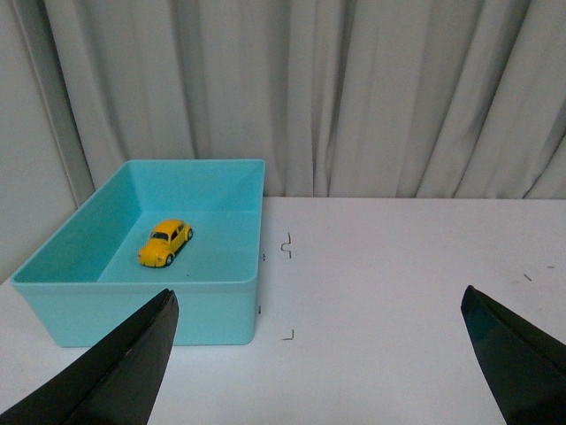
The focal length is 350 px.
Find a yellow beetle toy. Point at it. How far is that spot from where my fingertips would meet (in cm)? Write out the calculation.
Where the fingertips would meet: pixel (313, 292), depth ≈ 10.2 cm
Yellow beetle toy: pixel (165, 243), depth ≈ 49.9 cm
Ahead = object depth - fingertip depth = 49.9 - 10.2 = 39.7 cm
Right of the fingertips ≈ -17.4 cm
Down from the fingertips ≈ 1.6 cm
Total distance = √(ahead² + right² + down²) = √(39.7² + (-17.4)² + 1.6²) = 43.4 cm
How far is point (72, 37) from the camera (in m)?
0.497
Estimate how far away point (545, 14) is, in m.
0.494
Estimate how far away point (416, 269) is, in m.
0.517
